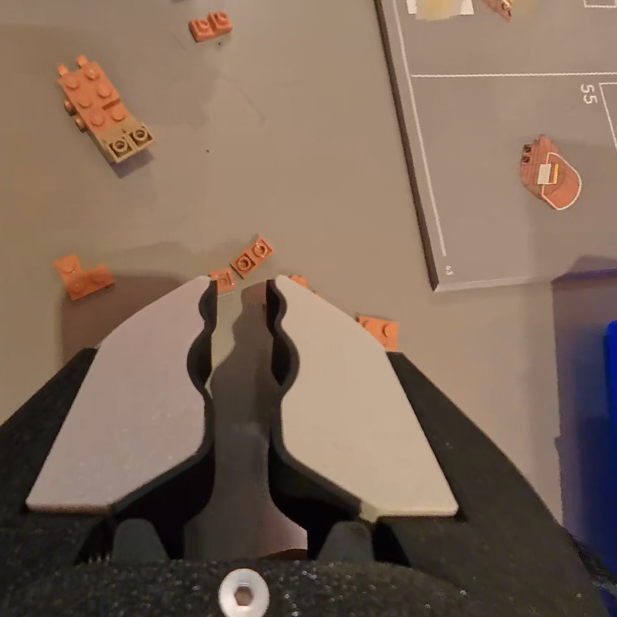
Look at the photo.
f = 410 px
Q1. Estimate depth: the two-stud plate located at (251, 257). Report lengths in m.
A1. 0.155

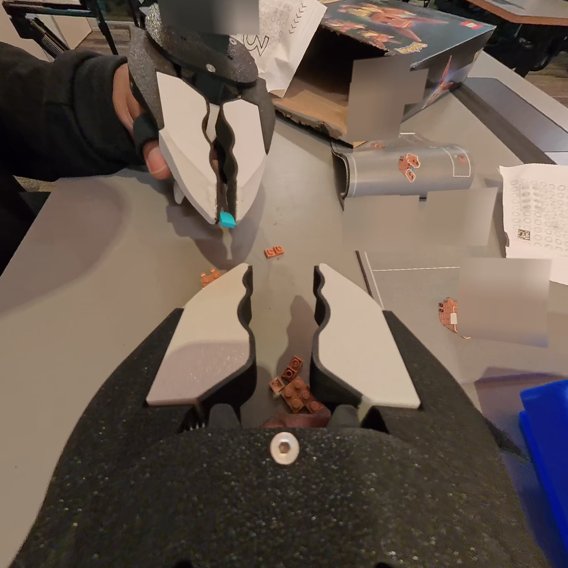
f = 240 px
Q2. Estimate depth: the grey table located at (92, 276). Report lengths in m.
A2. 0.195

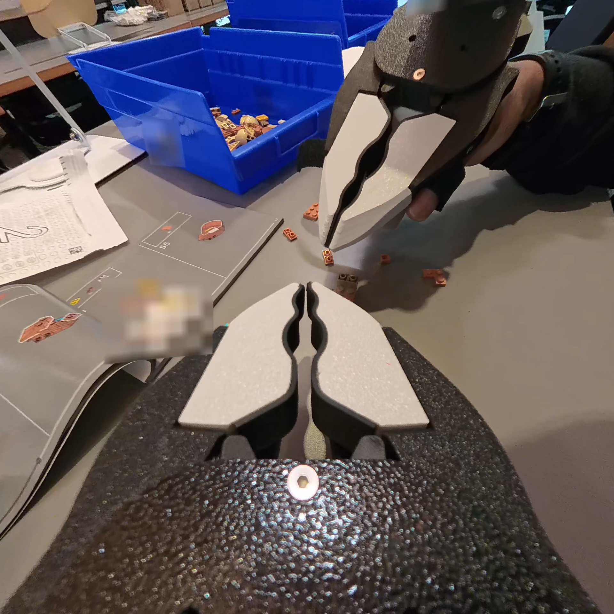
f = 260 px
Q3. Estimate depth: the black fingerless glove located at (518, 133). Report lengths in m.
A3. 0.188

